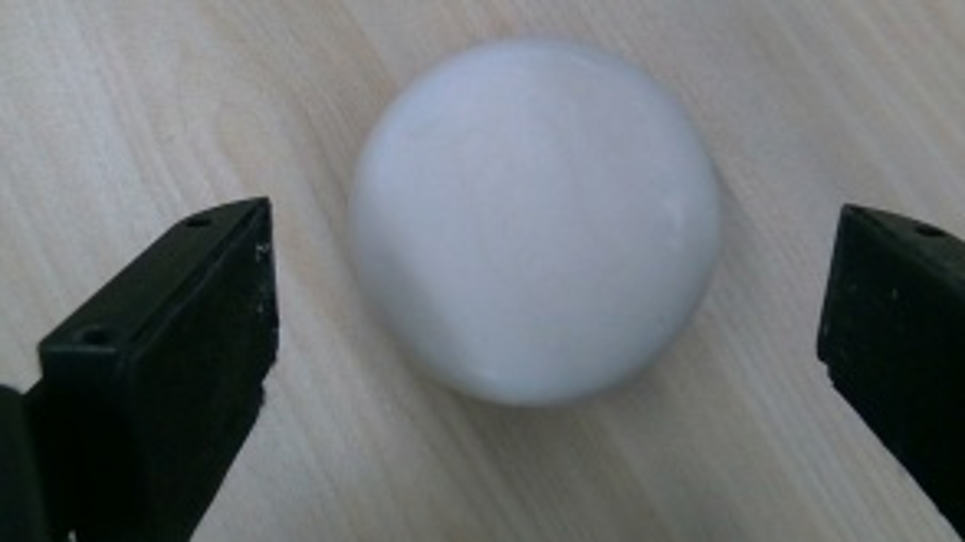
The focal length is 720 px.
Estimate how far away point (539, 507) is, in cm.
15.0
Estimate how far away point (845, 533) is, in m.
0.151
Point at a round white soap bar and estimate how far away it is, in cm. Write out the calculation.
Pixel: (533, 211)
Edge pixels: (352, 221), (717, 221)
Apparent size = 717 - 352 = 365 px
True size ≈ 6.2 cm
Depth = focal length × true size / apparent size = 720 × 6.2 / 365 = 12.2 cm
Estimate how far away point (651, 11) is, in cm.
16.0
